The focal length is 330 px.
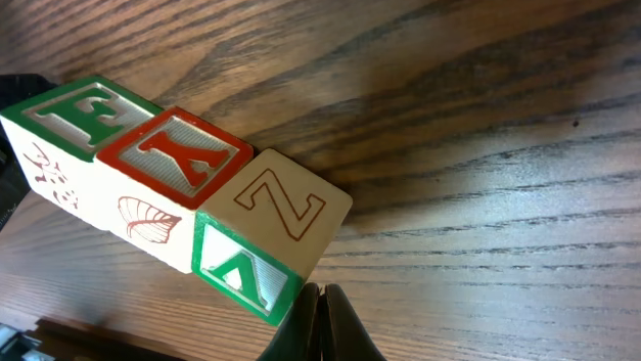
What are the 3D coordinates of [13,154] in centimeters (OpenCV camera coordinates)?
(-9.3, -0.8, 9.9)

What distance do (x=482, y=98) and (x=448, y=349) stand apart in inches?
3.92

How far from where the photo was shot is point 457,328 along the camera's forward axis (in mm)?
116

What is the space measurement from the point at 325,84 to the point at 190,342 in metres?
0.223

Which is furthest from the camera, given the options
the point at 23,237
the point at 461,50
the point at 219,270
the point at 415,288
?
the point at 23,237

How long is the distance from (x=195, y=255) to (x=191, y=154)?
2.7 cm

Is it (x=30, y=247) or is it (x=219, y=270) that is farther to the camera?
(x=30, y=247)

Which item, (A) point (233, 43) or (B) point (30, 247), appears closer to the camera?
(A) point (233, 43)

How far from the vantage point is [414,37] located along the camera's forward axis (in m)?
0.067

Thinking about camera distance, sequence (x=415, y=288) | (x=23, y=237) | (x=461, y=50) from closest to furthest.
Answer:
(x=461, y=50)
(x=415, y=288)
(x=23, y=237)

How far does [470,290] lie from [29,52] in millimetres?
166

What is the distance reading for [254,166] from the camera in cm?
9.1

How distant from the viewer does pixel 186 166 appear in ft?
0.287

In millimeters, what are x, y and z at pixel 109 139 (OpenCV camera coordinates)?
(-57, -11, 90)

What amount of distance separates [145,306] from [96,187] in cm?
16.6

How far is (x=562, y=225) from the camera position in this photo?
0.259 feet

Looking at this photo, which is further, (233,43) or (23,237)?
(23,237)

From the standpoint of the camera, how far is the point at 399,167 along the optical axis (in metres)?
0.086

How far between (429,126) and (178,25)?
68 mm

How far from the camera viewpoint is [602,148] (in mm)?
66

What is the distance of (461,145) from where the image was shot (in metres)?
0.076

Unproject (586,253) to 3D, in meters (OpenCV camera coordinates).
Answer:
(0.065, 0.018, 0.081)

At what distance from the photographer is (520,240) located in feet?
0.281
